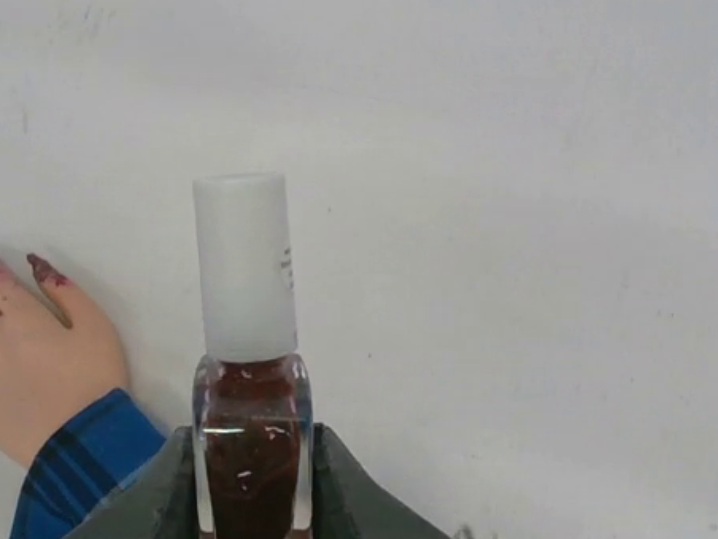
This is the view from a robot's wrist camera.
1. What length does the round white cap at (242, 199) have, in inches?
1.2
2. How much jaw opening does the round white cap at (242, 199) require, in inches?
0.6
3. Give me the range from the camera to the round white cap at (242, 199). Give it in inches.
4.2
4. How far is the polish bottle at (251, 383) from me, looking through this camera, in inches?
4.5
